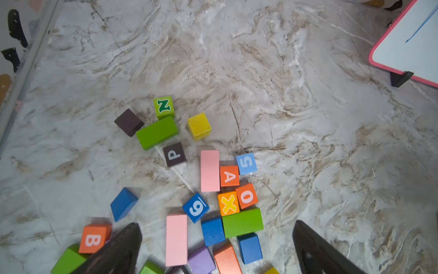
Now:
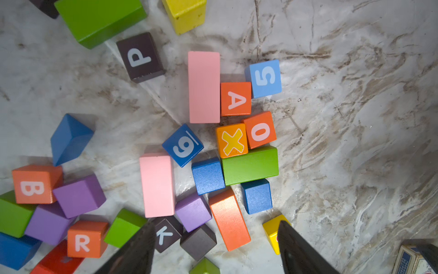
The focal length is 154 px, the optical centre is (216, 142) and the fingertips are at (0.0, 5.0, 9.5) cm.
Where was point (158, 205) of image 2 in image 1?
[176, 256]
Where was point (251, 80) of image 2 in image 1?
[237, 164]
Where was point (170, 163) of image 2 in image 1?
[186, 220]
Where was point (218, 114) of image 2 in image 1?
[219, 185]
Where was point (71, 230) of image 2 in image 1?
out of view
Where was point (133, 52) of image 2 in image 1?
[171, 152]
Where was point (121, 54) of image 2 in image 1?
[164, 153]
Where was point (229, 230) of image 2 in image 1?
out of view
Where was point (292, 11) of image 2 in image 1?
[258, 126]
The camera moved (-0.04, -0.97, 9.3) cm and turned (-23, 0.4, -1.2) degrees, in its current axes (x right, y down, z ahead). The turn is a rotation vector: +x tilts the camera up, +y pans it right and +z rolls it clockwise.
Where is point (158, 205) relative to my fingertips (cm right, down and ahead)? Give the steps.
In image 1: (176, 256)
Lens distortion: small, but non-square pixels can throw off triangulation
Estimated depth ≈ 15.5 cm
Right of the camera ≈ -5.8 cm
Down from the camera ≈ 5.9 cm
Offset = (right, down, depth) − fingertips = (-5.8, 5.9, 15.5) − (0.0, 5.0, 9.5) = (-5.8, 0.9, 6.0) cm
Would closing now pinch that exact spot? no
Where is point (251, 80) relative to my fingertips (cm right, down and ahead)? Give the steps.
In image 1: (237, 164)
Lens distortion: small, but non-square pixels can throw off triangulation
Estimated depth ≈ 14.7 cm
Right of the camera ≈ 3.3 cm
Down from the camera ≈ -5.6 cm
Offset = (right, down, depth) − fingertips = (3.3, -5.6, 14.7) − (0.0, 5.0, 9.5) = (3.3, -10.6, 5.2) cm
Would closing now pinch that exact spot? no
